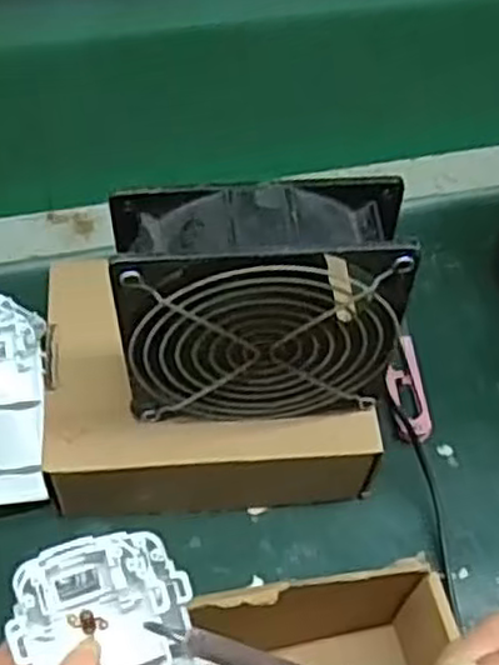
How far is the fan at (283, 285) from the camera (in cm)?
37.2
